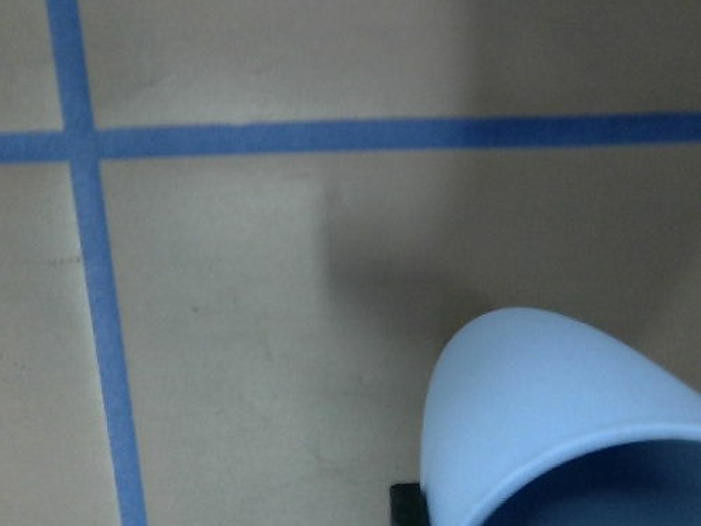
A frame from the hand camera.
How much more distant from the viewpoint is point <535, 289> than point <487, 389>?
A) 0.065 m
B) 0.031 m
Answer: A
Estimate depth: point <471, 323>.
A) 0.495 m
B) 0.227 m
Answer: B
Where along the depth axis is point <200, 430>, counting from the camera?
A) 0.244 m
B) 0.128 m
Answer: A
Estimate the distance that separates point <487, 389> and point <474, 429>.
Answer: 0.015 m
